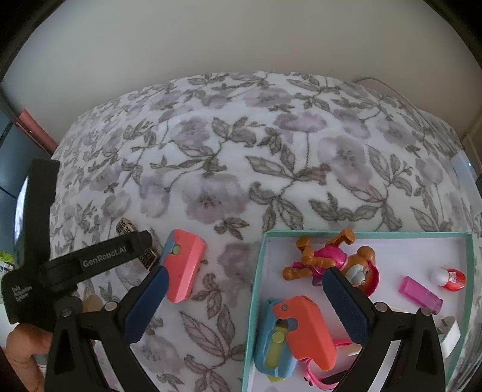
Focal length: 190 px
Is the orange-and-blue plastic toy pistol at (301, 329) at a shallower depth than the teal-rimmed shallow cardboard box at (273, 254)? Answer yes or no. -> yes
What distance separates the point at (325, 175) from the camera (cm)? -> 18.9 cm
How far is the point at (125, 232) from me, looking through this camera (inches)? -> 7.5 in
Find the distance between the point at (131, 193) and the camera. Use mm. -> 228 mm
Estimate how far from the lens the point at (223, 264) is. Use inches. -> 6.9 in
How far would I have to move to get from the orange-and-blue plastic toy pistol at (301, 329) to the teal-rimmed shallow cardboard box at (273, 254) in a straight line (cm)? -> 7.3 cm
